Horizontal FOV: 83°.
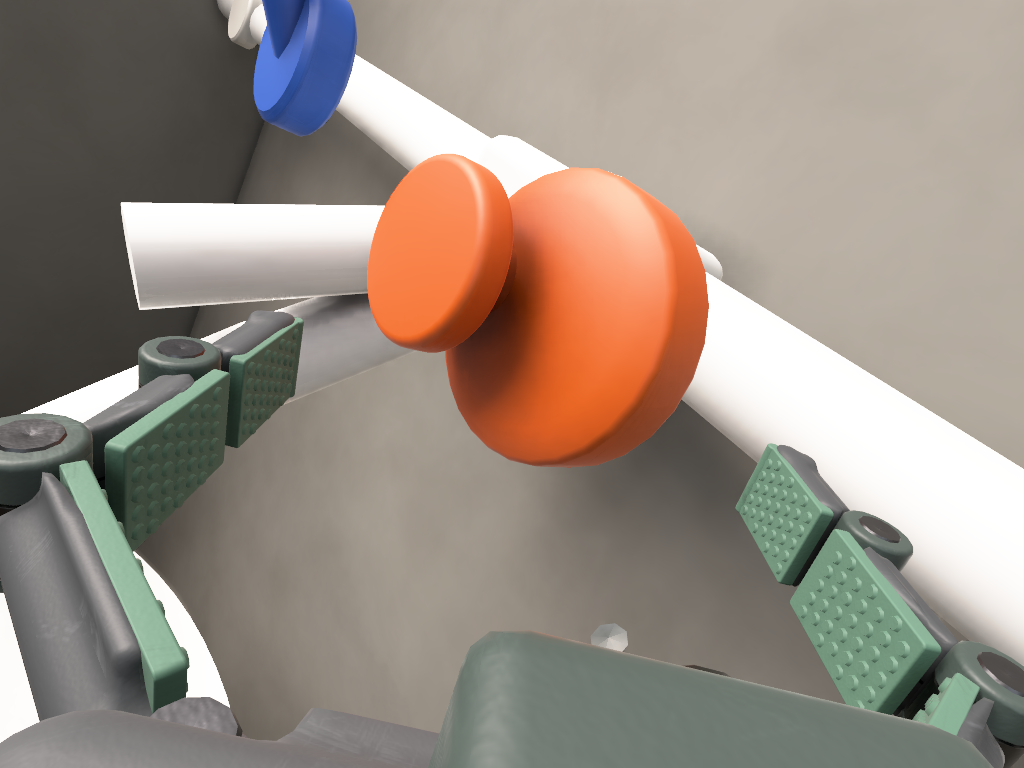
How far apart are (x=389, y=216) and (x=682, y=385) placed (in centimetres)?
12.4

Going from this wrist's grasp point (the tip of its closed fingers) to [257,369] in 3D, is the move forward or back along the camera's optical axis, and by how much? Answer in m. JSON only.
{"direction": "back", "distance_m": 0.033}

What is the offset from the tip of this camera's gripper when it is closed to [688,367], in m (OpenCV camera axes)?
(0.051, -0.015, 0.015)

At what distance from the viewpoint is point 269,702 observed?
101.2 cm

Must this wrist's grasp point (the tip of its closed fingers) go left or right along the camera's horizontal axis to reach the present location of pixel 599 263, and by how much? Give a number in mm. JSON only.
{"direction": "right", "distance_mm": 23}

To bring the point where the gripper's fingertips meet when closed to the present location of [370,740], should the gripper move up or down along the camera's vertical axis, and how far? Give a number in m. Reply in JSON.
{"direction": "down", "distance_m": 0.021}

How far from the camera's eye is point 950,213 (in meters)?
0.40

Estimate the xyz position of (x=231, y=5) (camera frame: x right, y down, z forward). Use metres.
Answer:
(-0.542, -0.731, 1.121)

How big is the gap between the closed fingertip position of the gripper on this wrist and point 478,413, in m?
0.05

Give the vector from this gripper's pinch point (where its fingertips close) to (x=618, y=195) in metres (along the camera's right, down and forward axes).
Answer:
(0.029, -0.072, 0.018)

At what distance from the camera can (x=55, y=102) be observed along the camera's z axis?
1170mm

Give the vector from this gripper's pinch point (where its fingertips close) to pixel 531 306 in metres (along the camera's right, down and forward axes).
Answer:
(0.001, -0.038, 0.035)

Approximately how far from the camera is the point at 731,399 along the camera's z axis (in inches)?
12.86

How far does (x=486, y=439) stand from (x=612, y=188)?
0.10m

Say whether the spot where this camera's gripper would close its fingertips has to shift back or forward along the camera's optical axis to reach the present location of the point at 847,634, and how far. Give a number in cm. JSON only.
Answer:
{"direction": "back", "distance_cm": 4.9}

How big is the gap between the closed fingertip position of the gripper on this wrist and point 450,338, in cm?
4.3

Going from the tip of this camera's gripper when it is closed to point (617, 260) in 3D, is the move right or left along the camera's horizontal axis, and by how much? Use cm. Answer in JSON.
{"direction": "right", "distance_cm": 2.8}

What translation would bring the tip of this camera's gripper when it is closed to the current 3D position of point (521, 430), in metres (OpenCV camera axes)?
(-0.002, 0.006, 0.032)

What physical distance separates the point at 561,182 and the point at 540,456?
0.321 ft

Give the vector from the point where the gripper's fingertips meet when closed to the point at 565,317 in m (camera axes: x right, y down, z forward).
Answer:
(0.012, -0.032, 0.023)
